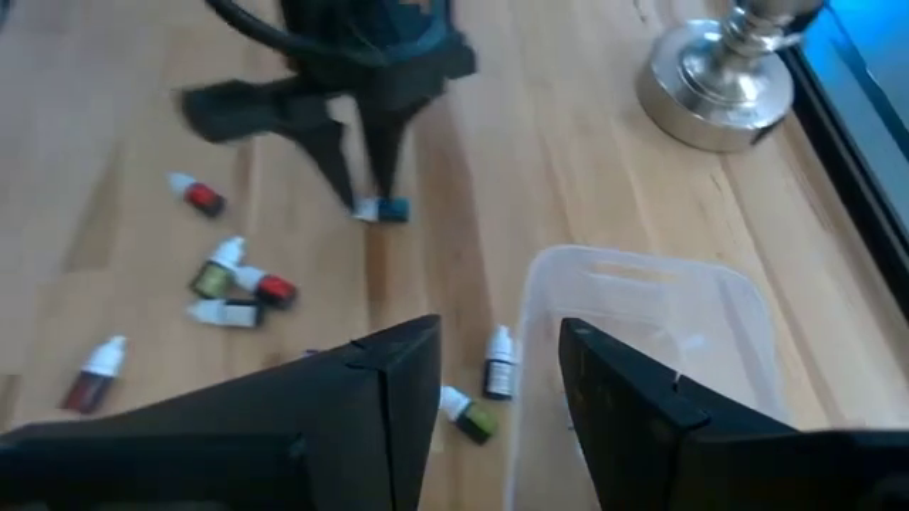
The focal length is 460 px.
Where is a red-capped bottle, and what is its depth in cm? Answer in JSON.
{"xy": [193, 192], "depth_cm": 33.4}
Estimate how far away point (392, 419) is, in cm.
6.3
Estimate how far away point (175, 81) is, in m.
0.396
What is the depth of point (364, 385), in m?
0.062
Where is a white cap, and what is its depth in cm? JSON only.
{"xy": [105, 361], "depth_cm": 28.5}
